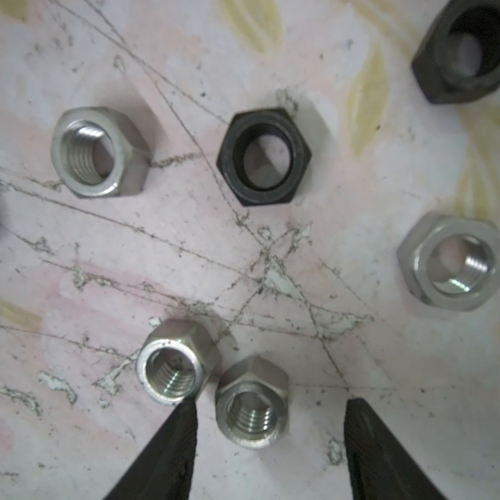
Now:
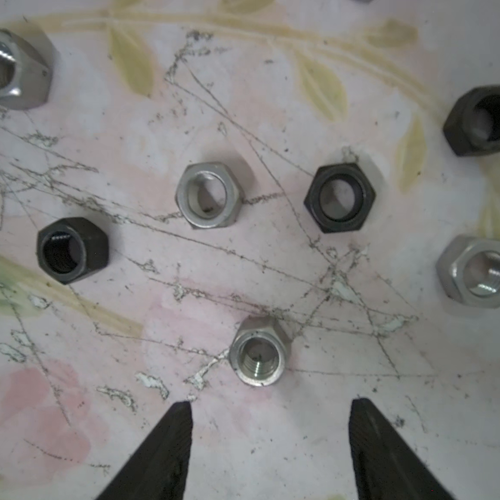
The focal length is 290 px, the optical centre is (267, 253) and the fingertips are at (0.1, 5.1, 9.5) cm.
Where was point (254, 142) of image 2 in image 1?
[161, 83]
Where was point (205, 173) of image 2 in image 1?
[85, 122]
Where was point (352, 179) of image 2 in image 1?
[279, 131]
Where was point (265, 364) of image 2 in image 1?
[181, 377]
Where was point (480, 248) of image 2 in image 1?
[451, 231]
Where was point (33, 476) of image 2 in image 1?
out of view
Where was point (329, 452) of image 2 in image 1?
[265, 471]
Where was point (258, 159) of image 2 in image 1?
[167, 107]
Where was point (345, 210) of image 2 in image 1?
[279, 177]
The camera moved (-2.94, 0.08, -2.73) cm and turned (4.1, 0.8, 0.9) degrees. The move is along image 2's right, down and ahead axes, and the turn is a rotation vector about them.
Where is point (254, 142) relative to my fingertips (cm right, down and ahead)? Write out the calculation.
In image 1: (161, 83)
Lens distortion: small
Corrected for the turn = (161, 83) rotated by (-4.1, -0.8, -0.9) degrees = (158, 111)
Disparity in x = 158 − 254 = -96 px
Pixels from centre = 158 − 267 = -109 px
Depth = (focal length × move right − pixels from centre × move ahead) ÷ disparity = (290 × (-2.94) − (-109) × (-2.73)) ÷ (-96) = (-852.6 − 297.57) ÷ (-96) = -1150.17 ÷ (-96) = 12.0 cm
Right of the camera ≈ -0.6 cm
Down from the camera ≈ -4.3 cm
From the fingertips = (right, down, depth) − fingertips = (-0.6, -4.3, 12.0) − (0.1, 5.1, 9.5) = (-0.7, -9.4, 2.5) cm
Between the fingers? no
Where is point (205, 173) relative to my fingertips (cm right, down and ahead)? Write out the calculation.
In image 1: (85, 122)
Lens distortion: small
Corrected for the turn = (85, 122) rotated by (-4.1, -0.8, -0.9) degrees = (83, 148)
Disparity in x = 83 − 205 = -122 px
Pixels from centre = 83 − 267 = -184 px
Depth = (focal length × move right − pixels from centre × move ahead) ÷ disparity = (290 × (-2.94) − (-184) × (-2.73)) ÷ (-122) = (-852.6 − 502.32) ÷ (-122) = -1354.92 ÷ (-122) = 11.1 cm
Right of the camera ≈ -2.4 cm
Down from the camera ≈ -2.8 cm
From the fingertips = (right, down, depth) − fingertips = (-2.4, -2.8, 11.1) − (0.1, 5.1, 9.5) = (-2.5, -7.9, 1.6) cm
Between the fingers? no
